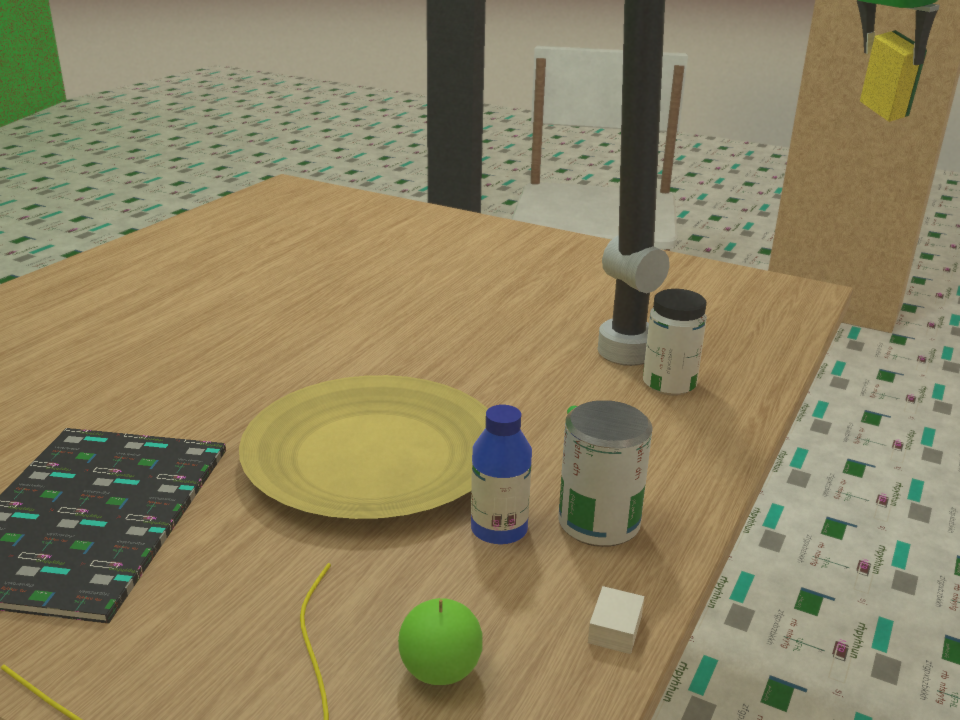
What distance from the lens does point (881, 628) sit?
1.865 metres

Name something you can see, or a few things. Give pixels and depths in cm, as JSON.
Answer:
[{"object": "book", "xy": [94, 519], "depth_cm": 84.1}, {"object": "can", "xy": [604, 472], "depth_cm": 79.6}]

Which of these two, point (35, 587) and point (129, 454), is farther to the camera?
point (129, 454)

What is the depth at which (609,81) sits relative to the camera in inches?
104.89

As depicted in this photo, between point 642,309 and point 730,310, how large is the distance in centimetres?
22.0

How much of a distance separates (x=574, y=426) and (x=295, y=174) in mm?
3816

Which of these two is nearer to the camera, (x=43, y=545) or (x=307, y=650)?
(x=307, y=650)

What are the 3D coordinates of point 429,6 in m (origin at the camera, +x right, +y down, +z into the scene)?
(-0.165, -1.155, 3.122)

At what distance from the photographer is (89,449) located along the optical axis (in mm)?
938

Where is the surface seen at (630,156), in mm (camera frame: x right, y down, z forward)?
(162, -219, 1027)

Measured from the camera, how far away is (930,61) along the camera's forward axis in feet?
8.776

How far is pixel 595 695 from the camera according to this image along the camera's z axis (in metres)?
0.689

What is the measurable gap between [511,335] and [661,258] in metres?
0.219

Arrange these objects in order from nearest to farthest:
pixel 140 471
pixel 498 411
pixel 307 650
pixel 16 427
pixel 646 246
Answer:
pixel 307 650 → pixel 498 411 → pixel 140 471 → pixel 16 427 → pixel 646 246

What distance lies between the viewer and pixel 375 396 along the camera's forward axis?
103.6 cm

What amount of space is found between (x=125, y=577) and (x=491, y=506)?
305 millimetres

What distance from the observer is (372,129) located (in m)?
5.132

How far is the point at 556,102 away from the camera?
8.905ft
